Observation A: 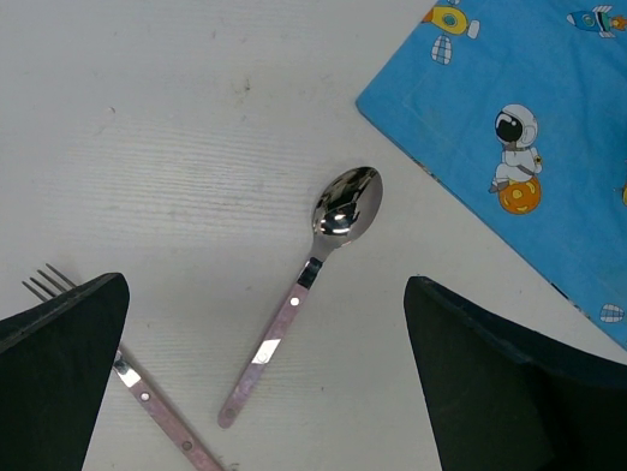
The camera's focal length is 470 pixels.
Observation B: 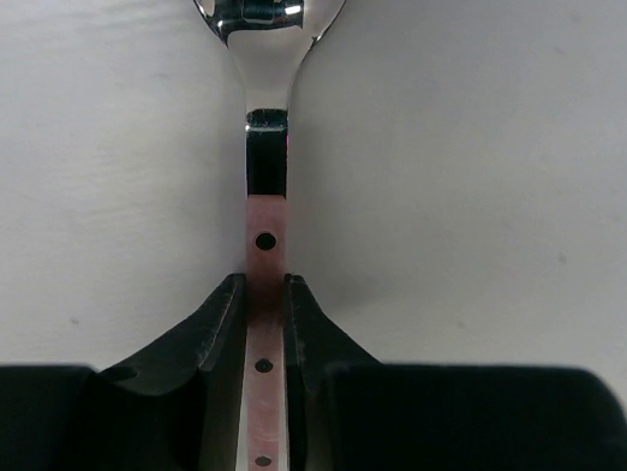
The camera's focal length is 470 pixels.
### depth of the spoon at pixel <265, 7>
10.6 centimeters

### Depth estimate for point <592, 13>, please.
12.7 centimeters

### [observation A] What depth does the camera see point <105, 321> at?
12.7 centimeters

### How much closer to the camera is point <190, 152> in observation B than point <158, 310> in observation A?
19.5 centimeters

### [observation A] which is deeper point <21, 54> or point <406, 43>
Point <406, 43>

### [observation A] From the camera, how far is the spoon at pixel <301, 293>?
33.9 centimeters

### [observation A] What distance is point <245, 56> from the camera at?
33.5 centimeters

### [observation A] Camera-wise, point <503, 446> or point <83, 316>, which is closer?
Point <503, 446>

